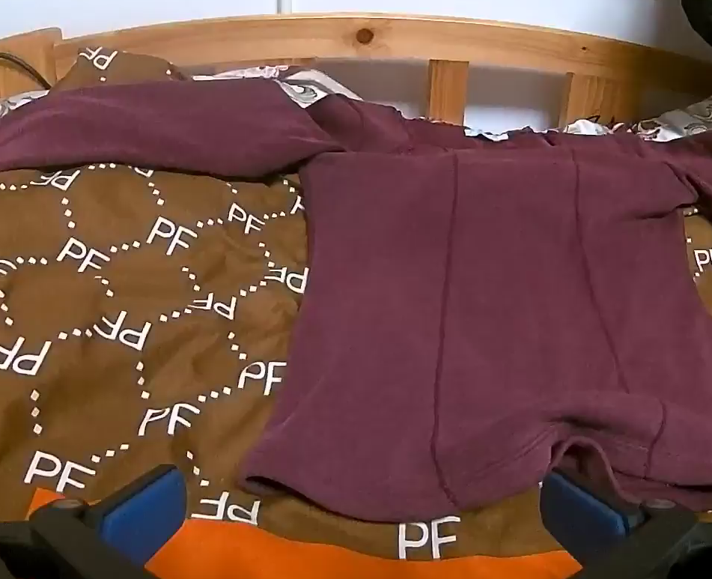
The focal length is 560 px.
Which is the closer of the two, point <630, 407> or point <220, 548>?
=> point <220, 548>
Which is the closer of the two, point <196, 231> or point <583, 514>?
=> point <583, 514>
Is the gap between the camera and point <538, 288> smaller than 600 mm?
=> yes
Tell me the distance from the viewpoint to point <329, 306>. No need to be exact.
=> 379 mm
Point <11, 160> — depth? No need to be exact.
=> 347 mm
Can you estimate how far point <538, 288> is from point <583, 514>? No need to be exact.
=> 327 mm
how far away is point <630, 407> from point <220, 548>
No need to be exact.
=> 233 mm
